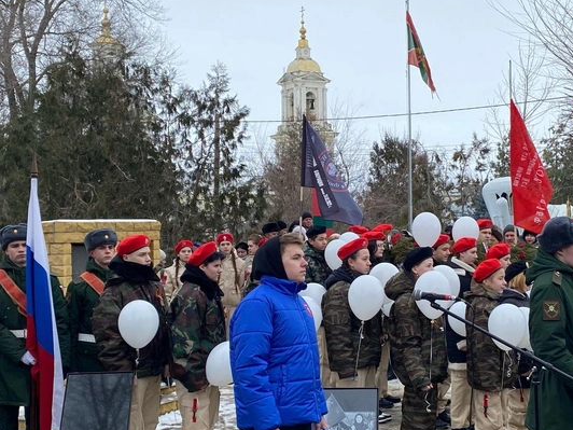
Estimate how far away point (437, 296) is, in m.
4.797
